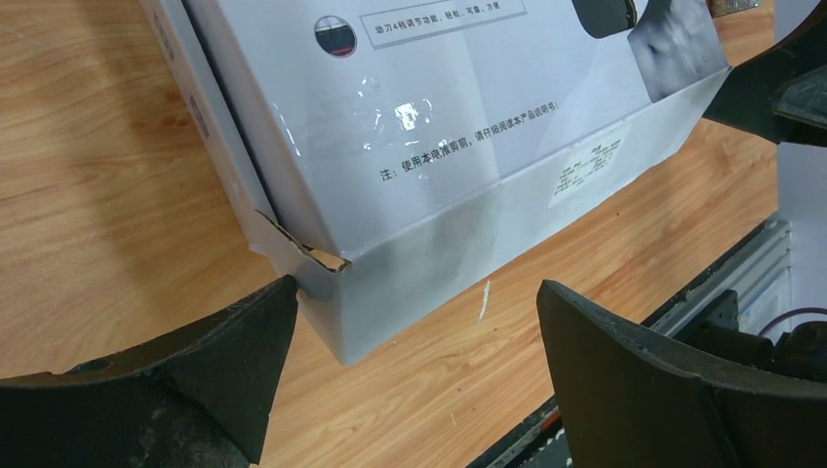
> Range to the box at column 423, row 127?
Depth: 0.136 m.
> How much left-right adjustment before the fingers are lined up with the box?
0.002 m right, roughly.
